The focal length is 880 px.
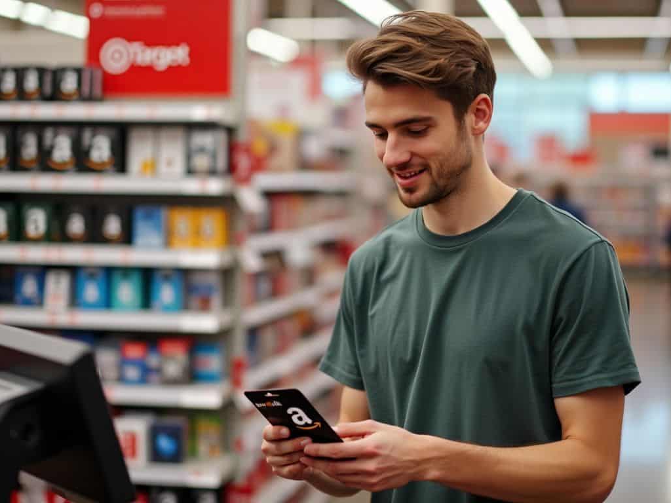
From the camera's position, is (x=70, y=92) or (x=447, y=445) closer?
(x=447, y=445)

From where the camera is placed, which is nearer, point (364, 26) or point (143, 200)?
point (143, 200)

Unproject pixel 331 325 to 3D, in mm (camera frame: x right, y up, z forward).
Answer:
(-27, -562, 6638)

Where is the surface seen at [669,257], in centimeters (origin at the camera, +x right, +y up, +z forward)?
(736, -14, 1913)

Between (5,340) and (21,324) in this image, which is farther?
(21,324)

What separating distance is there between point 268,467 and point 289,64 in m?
3.94

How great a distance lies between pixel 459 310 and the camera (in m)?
1.78

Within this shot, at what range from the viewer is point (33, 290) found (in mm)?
4130

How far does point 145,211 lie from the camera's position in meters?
4.04

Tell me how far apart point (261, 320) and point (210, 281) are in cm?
77

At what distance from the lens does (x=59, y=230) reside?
4.09 metres

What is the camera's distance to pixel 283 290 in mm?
5229

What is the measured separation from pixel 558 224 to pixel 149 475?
2.83m

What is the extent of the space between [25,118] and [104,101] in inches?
13.7

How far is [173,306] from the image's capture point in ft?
13.4

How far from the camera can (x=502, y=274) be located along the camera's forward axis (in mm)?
1754

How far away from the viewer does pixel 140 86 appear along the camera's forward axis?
4.04 m

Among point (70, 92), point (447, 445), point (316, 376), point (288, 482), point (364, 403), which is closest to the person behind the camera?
point (447, 445)

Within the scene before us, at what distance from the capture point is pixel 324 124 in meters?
7.41

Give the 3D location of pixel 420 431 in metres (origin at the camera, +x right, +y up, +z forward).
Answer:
(0.18, -0.37, 1.82)

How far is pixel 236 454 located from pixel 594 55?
66.4ft

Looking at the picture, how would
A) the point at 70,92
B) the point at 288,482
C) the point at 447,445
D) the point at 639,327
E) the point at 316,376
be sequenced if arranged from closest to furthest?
the point at 447,445
the point at 70,92
the point at 288,482
the point at 316,376
the point at 639,327

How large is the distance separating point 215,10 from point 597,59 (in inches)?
772
